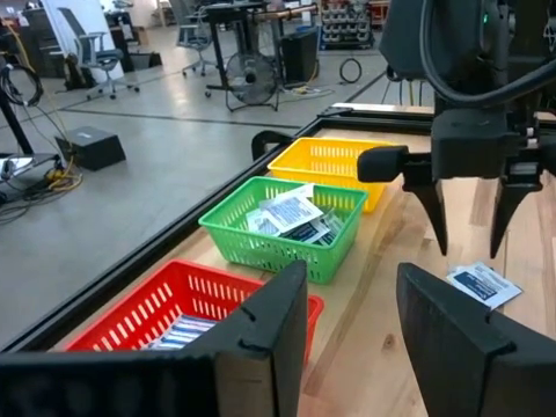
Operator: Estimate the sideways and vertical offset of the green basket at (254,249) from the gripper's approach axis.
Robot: 8 cm left, 11 cm down.
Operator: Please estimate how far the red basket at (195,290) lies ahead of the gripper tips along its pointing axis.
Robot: 19 cm.
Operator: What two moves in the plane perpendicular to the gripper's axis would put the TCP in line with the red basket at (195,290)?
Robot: 12 cm left, 12 cm down.
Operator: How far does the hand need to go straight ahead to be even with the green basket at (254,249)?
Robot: 25 cm.
